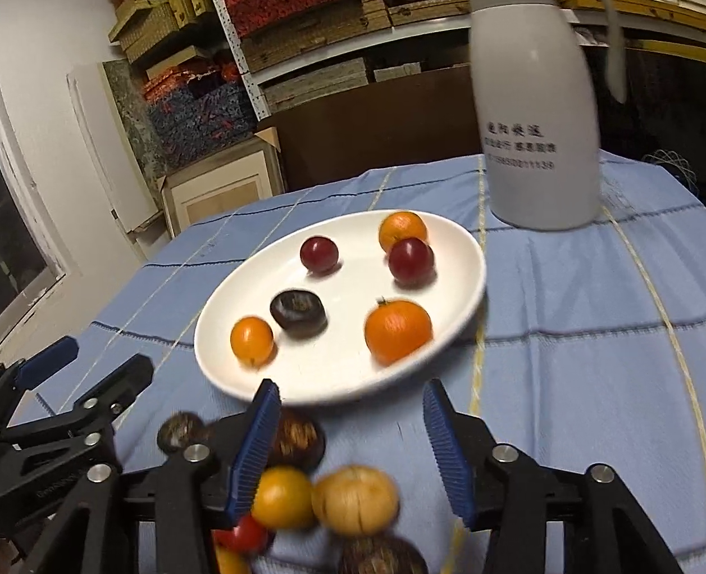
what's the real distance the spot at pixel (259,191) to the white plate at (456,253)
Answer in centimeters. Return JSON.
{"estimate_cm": 109.1}
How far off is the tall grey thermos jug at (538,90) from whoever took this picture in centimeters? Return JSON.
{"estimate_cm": 24.4}
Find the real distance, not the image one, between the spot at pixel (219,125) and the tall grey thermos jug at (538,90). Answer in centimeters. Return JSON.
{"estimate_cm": 137.0}
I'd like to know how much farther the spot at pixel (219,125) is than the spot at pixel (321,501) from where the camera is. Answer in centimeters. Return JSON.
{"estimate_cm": 114.4}
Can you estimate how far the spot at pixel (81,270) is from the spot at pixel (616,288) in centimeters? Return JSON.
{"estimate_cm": 157.2}
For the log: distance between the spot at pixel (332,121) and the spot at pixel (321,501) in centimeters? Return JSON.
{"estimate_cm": 116.1}
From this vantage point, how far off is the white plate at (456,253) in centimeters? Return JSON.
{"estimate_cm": 29.3}
